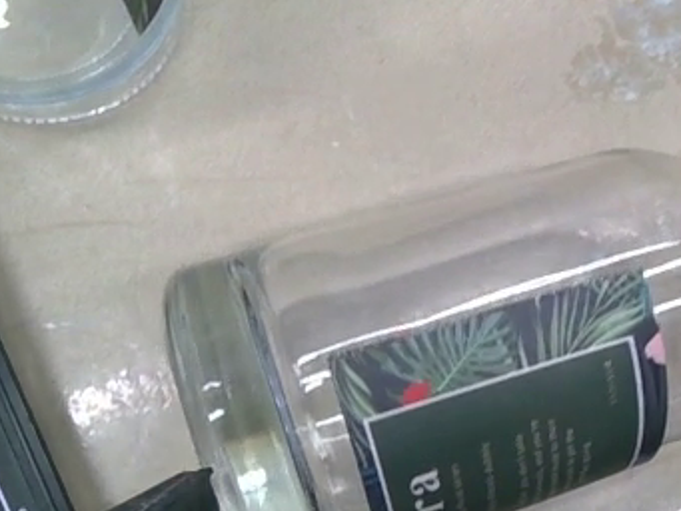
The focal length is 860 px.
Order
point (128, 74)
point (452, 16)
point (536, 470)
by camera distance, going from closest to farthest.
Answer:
point (536, 470)
point (128, 74)
point (452, 16)

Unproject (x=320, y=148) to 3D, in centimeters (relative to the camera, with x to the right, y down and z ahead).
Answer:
(-0.5, -3.6, 30.7)

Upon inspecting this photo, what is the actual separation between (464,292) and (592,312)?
0.032 m

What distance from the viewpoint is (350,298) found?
8.25 inches

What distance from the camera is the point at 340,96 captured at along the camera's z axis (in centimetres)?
31.2

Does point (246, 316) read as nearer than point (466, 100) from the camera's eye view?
Yes

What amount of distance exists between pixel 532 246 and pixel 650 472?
116mm

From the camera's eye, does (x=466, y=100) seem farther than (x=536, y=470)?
Yes

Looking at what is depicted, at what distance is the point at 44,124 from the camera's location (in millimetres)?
308

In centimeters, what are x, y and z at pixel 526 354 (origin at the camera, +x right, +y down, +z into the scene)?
(4.4, 2.3, 19.9)

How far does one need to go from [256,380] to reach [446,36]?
0.545 feet

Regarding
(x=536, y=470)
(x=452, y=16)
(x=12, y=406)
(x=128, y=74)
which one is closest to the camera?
(x=536, y=470)

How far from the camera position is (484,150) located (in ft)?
1.011

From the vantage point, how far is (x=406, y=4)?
1.051 ft

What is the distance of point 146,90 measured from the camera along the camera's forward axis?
1.022ft

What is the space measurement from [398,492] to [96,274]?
0.461 ft

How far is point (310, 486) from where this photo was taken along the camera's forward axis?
20.0 cm

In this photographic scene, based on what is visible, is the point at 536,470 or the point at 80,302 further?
the point at 80,302

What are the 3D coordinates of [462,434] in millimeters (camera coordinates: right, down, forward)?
(29, 42, 198)

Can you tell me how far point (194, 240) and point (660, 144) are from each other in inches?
6.66

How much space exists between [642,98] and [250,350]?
7.41 inches

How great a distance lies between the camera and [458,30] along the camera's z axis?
1.045 ft

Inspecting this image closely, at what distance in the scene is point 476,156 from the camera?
12.11 inches
